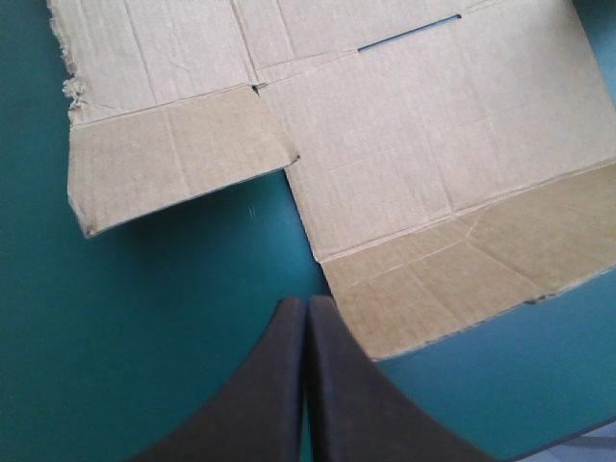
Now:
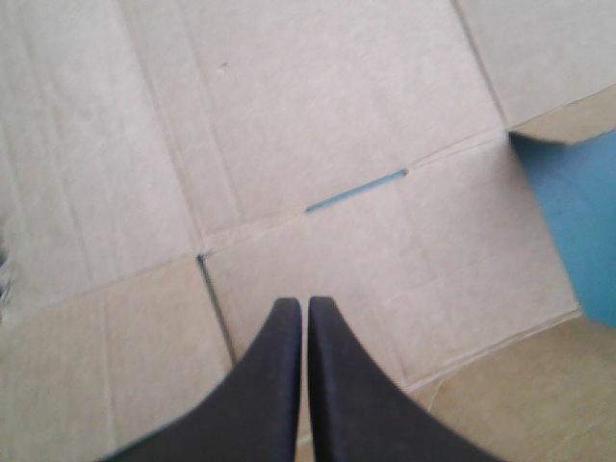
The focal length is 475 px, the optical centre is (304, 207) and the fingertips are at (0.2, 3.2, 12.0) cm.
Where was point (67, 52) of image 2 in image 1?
out of view
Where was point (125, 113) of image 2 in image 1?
out of view
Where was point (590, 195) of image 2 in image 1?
out of view
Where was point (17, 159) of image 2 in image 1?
out of view
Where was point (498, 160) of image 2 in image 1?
[554, 6]
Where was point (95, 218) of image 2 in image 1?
[157, 42]
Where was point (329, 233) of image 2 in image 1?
[381, 70]
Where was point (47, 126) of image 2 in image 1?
out of view
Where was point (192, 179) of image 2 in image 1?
[246, 16]
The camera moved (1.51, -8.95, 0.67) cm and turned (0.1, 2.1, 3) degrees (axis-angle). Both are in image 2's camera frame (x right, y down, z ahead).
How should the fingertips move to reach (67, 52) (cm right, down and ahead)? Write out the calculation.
Same point in image 1: out of view, so can't triangulate
Depth ≈ 26.4 cm
Right of the camera ≈ -13.0 cm
Down from the camera ≈ -8.5 cm
Offset = (right, down, depth) − fingertips = (-13.0, -8.5, 26.4) − (0.2, 3.2, 12.0) = (-13.2, -11.7, 14.4) cm
Is that point where the fingertips would close? no
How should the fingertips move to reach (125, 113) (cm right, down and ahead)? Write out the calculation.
Same point in image 1: out of view, so can't triangulate
Depth ≈ 26.0 cm
Right of the camera = (x − centre x) × depth ÷ focal length = (125 − 304) × 26.0 ÷ 475 = -9.8 cm
Down from the camera = (y − centre y) × depth ÷ focal length = (113 − 207) × 26.0 ÷ 475 = -5.1 cm
Offset = (right, down, depth) − fingertips = (-9.8, -5.1, 26.0) − (0.2, 3.2, 12.0) = (-10.0, -8.3, 14.0) cm
Is that point where the fingertips would close? no
